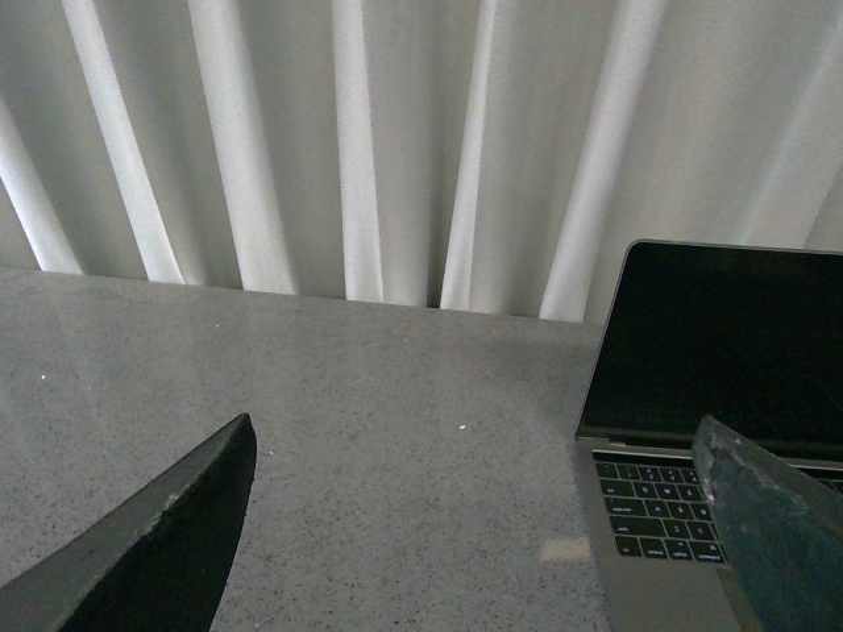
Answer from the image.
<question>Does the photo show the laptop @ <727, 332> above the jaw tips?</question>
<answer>Yes.</answer>
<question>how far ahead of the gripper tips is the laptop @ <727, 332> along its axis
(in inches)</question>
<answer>10.8 in.</answer>
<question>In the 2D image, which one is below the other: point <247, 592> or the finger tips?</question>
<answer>Point <247, 592>.</answer>
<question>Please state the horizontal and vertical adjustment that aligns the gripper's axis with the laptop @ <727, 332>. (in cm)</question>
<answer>23.4 cm right / 14.2 cm down.</answer>
